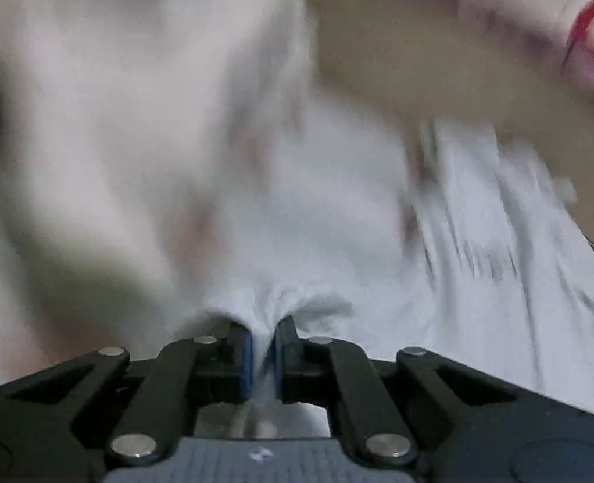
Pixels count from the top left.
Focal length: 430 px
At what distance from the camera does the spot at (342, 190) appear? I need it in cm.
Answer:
39.6 cm.
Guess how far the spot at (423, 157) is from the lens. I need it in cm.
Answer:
52.2 cm.
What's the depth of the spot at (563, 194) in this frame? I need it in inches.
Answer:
21.5 in.
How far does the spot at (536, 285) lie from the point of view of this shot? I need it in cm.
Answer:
40.6 cm.
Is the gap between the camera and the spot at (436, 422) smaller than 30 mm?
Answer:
Nope.
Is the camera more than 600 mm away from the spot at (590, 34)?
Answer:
Nope.
